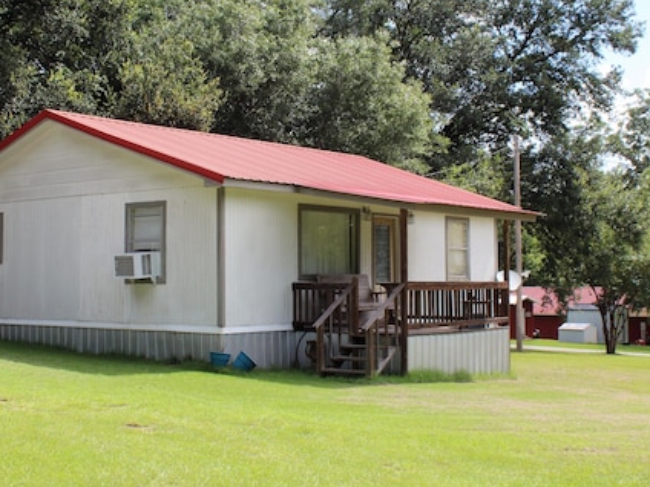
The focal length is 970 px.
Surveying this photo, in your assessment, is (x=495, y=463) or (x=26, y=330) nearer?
(x=495, y=463)

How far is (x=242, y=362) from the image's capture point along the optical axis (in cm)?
1420

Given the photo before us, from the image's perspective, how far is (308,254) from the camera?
16087mm

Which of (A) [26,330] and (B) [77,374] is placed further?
(A) [26,330]

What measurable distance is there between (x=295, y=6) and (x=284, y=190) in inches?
693

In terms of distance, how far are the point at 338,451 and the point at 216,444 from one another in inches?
38.8

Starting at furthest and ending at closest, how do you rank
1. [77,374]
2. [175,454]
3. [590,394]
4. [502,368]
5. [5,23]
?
[5,23], [502,368], [590,394], [77,374], [175,454]

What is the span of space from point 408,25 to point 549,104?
6.67 meters

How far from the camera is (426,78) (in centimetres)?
3939

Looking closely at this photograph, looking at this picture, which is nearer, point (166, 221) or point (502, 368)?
point (166, 221)

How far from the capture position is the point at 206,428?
8587 millimetres

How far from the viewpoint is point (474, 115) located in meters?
39.5

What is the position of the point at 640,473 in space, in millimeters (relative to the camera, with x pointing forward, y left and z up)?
(7782, -2456, -1800)

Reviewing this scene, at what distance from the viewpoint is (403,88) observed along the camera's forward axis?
100ft

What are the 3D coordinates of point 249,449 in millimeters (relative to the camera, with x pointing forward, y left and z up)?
(7759, 607, -1645)

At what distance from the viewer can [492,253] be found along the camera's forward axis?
67.4 feet

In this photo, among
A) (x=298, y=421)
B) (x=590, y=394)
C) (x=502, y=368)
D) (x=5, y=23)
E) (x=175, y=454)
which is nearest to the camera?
(x=175, y=454)

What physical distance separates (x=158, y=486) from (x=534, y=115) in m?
35.9

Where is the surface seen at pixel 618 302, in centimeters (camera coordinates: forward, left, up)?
(3779, -1119, -224)

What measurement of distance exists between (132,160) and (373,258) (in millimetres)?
4851

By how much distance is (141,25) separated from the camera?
28.7m

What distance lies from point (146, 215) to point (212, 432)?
741 centimetres

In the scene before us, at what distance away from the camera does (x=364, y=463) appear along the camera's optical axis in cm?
755
